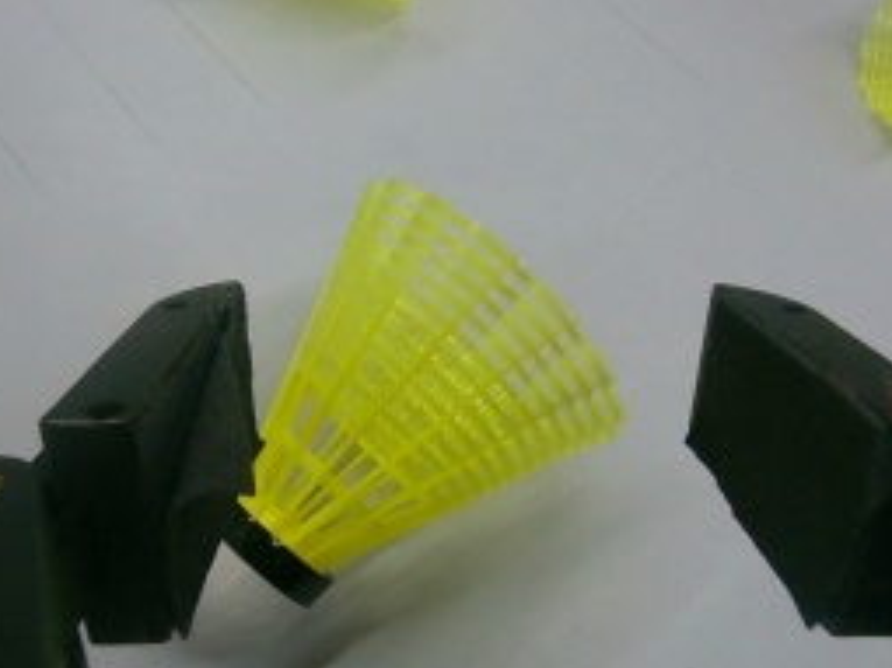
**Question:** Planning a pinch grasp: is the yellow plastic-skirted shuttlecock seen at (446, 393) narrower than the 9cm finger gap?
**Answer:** Yes.

